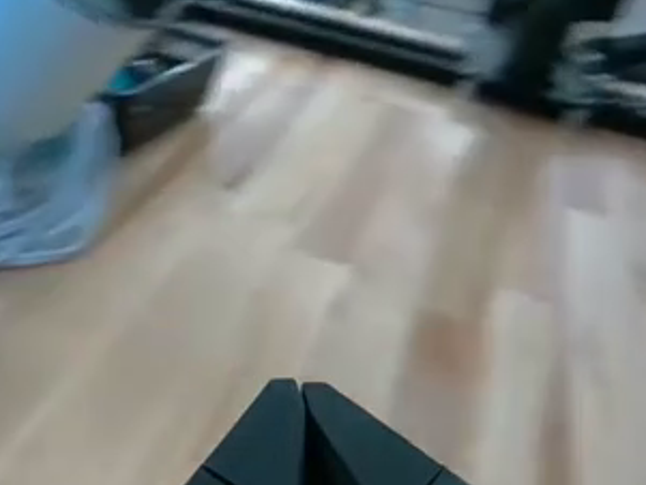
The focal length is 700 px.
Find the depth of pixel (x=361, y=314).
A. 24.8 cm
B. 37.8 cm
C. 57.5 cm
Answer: B.
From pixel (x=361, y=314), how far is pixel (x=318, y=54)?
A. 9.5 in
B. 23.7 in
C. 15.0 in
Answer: C.
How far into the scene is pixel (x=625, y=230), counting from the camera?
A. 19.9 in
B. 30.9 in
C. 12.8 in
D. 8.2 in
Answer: A.
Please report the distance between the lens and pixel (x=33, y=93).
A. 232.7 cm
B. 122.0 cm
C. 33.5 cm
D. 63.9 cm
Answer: C.
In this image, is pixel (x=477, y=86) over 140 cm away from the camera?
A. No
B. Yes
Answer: A.
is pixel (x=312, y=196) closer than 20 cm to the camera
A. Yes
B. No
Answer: B.
